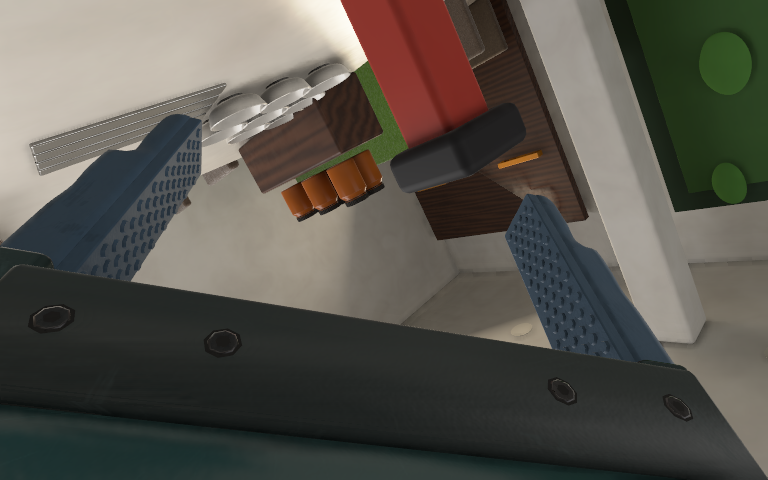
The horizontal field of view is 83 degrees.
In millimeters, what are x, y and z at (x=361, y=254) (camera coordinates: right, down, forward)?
(-260, 167, 5018)

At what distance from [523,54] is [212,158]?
117.40 inches

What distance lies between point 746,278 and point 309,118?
351.7 centimetres

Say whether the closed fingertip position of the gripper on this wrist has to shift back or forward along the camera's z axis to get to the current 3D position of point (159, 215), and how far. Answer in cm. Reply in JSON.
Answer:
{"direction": "back", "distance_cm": 3.9}

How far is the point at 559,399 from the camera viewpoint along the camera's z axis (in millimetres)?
65

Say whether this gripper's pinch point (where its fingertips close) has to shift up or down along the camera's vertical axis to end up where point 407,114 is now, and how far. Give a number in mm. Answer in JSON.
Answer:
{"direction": "up", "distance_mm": 45}

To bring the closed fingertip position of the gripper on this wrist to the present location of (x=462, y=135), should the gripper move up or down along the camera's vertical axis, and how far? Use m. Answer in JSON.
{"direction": "up", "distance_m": 0.028}

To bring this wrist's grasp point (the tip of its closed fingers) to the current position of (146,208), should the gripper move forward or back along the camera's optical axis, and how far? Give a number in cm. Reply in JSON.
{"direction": "back", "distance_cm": 4.7}

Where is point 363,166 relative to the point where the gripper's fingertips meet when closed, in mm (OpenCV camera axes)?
(-57, -203, 1165)

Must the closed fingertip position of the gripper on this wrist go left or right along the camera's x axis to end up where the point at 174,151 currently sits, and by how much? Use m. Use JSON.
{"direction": "left", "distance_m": 0.051}

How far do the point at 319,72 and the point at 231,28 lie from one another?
1.446ft

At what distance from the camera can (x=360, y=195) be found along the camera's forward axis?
1303 millimetres

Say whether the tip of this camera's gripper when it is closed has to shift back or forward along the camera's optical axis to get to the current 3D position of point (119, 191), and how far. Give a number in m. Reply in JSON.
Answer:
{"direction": "back", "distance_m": 0.054}

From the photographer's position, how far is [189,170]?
131 mm

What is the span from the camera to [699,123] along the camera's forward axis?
9.395 feet

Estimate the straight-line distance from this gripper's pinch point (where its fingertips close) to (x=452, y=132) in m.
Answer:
0.071

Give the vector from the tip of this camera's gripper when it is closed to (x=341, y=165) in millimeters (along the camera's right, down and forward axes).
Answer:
(-119, -198, 1121)

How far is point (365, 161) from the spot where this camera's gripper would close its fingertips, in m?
1.187

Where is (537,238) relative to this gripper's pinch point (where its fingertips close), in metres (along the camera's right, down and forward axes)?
(0.055, 0.019, -0.011)

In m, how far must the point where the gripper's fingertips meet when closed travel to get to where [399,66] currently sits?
0.091
